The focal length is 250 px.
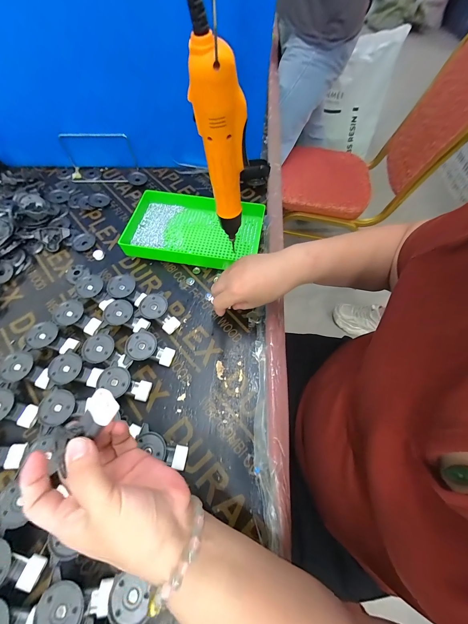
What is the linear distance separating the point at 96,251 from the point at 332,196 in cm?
112.3

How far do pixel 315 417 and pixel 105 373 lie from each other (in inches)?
13.13

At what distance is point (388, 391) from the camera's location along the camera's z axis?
25.3 cm

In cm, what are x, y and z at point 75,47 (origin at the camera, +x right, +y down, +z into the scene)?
(-24.7, -41.3, 38.8)

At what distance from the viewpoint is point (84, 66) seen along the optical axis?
412mm

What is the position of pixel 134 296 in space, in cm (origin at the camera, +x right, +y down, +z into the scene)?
(-16.5, -2.5, 41.3)

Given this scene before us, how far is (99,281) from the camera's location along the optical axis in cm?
41.6

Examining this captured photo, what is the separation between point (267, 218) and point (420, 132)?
0.870m

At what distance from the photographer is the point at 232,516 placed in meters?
0.291

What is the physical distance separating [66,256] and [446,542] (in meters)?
0.615

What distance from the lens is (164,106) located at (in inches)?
17.47

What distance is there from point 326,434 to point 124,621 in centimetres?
30.0

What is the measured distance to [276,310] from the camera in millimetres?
409

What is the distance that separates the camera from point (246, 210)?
49.7 centimetres

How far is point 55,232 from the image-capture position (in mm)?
475

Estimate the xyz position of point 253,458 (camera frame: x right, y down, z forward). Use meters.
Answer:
(0.024, 0.186, 0.317)

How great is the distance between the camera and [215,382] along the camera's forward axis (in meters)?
0.362

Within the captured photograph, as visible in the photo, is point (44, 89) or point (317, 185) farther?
point (317, 185)

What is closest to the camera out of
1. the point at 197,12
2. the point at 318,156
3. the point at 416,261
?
the point at 197,12

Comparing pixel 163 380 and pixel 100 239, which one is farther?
pixel 100 239

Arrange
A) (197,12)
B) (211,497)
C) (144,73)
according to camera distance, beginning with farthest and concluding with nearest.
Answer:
(144,73) > (211,497) > (197,12)

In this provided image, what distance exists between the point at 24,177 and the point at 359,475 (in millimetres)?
813

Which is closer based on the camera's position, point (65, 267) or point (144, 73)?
point (144, 73)
